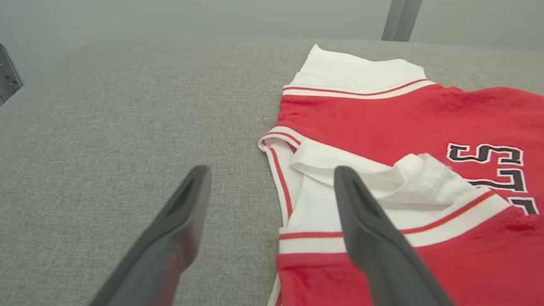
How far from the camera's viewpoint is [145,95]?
0.316m

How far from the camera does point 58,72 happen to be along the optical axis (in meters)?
0.374

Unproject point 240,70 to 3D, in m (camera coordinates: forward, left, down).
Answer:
(0.361, 0.036, -0.096)

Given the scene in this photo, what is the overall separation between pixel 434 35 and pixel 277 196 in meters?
0.761

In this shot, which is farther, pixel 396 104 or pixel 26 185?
pixel 396 104

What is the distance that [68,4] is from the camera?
2.266 feet

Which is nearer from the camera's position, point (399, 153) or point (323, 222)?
point (323, 222)

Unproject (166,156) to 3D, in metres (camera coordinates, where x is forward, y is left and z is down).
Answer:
(0.249, 0.086, 0.003)

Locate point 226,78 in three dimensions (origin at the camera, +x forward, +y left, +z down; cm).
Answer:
(34.5, 5.1, -8.3)

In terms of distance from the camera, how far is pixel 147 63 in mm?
378

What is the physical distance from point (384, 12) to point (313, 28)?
17.0 cm

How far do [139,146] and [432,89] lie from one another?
285 millimetres

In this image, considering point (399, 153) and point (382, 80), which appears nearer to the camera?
point (399, 153)

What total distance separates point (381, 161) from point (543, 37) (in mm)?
866

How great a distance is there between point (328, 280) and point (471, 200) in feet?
0.369

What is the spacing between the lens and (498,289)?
0.591 feet

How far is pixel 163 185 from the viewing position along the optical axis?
0.226 meters

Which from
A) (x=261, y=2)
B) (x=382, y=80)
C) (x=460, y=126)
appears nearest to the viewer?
(x=460, y=126)

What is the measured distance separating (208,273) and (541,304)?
0.198 metres

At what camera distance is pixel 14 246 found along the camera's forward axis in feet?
0.617

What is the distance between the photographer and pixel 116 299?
0.061 meters

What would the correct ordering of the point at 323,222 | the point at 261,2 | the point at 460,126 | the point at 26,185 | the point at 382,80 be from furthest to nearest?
the point at 261,2, the point at 382,80, the point at 460,126, the point at 26,185, the point at 323,222

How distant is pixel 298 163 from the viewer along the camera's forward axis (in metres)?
0.232
